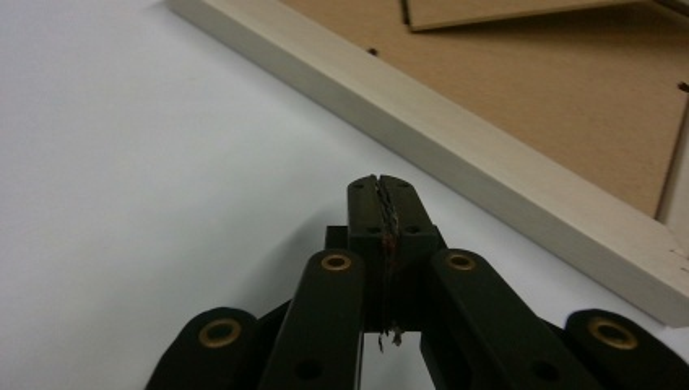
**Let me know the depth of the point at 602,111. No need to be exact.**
Around 7 inches

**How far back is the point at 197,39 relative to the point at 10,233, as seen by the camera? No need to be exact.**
Around 2 inches

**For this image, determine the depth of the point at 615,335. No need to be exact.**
Around 2 inches

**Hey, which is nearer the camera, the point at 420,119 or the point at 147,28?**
The point at 420,119

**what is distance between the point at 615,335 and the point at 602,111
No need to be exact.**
Around 6 inches

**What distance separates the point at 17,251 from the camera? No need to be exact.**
Around 5 inches

